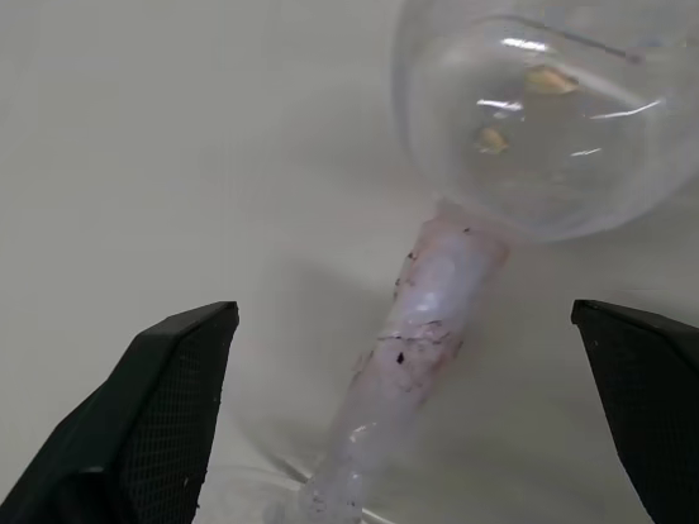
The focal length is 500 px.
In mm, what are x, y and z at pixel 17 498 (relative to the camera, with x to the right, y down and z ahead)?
(-37, 27, 55)

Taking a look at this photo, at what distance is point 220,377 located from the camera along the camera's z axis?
0.093 meters

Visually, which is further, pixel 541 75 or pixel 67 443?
pixel 541 75

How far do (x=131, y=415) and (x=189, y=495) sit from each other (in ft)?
0.071

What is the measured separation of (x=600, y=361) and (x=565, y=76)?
0.232ft

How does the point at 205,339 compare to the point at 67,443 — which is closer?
the point at 67,443

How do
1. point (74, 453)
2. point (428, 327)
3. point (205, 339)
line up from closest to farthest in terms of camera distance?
point (74, 453), point (205, 339), point (428, 327)

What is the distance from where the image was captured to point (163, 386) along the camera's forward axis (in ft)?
0.221

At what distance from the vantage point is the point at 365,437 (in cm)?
11.6

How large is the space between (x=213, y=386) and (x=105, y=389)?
0.025 m

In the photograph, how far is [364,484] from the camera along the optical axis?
0.391 feet

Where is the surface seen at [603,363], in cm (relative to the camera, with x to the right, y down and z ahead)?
(4.7, 1.9, 9.1)

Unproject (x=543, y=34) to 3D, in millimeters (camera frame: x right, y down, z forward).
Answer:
(49, -57, 125)

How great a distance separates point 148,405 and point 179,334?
0.050 feet

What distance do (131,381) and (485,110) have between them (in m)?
0.104

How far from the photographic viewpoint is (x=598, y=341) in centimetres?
9.3

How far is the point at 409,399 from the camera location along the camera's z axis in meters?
0.112

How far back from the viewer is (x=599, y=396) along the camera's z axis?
0.303ft

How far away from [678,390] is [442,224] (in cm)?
6.0

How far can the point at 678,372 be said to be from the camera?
0.228 feet

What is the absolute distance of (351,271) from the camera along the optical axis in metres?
0.135

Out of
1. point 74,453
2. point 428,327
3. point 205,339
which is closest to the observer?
point 74,453
